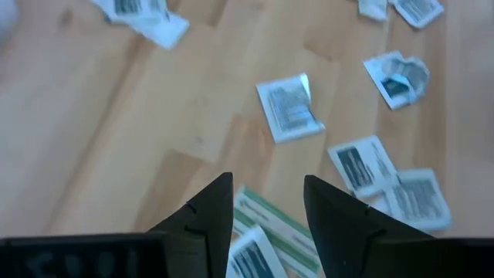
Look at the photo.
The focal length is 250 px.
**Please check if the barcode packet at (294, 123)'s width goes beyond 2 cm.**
yes

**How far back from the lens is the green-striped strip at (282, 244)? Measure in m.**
Depth: 0.196 m.

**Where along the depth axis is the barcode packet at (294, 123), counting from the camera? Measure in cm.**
About 22.6 cm.

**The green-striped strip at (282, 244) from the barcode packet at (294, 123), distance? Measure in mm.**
About 102 mm.

